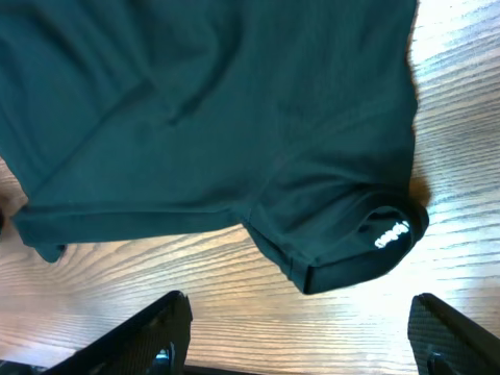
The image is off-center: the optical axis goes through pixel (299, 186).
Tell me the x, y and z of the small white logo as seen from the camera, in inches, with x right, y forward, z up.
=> (2.8, 9.3, -1.2)
